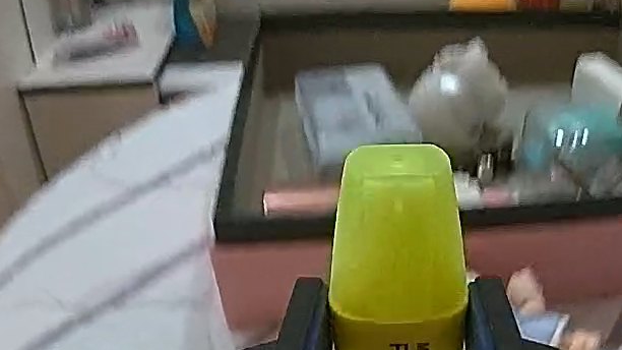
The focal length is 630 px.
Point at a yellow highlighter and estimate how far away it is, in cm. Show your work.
Position in the image: (399, 331)
Opposite edges: (334, 328), (463, 328)
Apparent size = 463 - 334 = 129 px
Physical size ≈ 2.3 cm
Depth = focal length * physical size / apparent size = 630 * 2.3 / 129 = 11.2 cm
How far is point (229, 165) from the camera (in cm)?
27.6
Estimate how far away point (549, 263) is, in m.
0.258
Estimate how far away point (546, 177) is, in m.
0.343
